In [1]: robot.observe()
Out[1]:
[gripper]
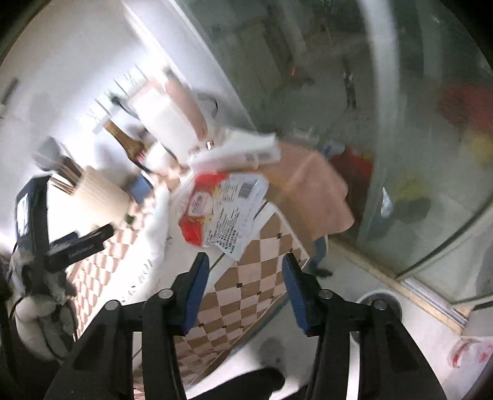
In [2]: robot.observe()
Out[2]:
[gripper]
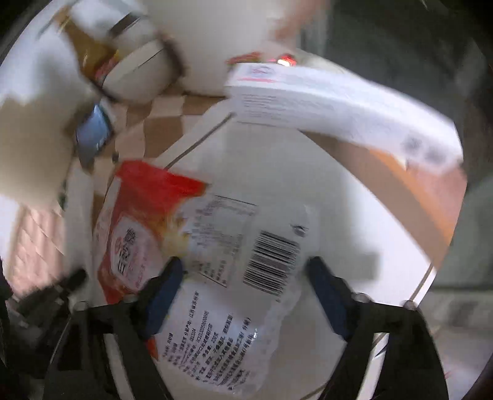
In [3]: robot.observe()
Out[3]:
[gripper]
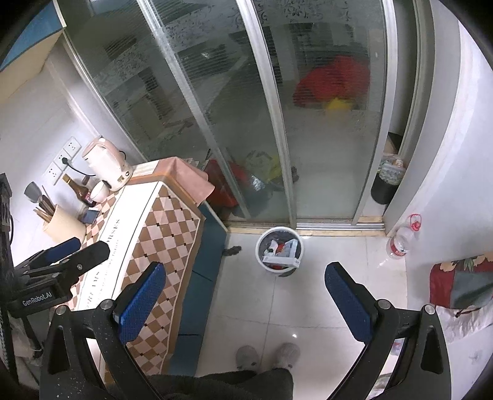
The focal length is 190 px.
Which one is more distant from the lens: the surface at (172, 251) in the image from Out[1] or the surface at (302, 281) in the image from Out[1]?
the surface at (172, 251) in the image from Out[1]
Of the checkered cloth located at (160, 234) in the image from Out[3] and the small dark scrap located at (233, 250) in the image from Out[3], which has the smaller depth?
the checkered cloth
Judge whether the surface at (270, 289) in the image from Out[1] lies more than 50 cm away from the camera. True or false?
false
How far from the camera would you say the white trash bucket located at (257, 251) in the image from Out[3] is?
108.5 cm
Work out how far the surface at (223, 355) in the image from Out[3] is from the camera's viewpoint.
99.1 cm
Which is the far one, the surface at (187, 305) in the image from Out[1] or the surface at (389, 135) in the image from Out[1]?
the surface at (389, 135) in the image from Out[1]
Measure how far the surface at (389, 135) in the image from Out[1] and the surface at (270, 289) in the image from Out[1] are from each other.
45.2 cm
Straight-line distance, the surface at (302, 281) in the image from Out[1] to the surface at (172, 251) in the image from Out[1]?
36.4 cm
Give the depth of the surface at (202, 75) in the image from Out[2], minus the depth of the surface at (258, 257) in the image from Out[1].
-20.4 cm
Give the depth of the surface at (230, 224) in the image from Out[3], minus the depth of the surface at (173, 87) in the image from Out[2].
134.0 cm
